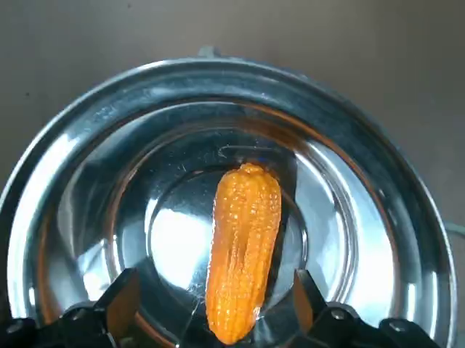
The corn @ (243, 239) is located 3.4 centimeters from the end effector's fingertips.
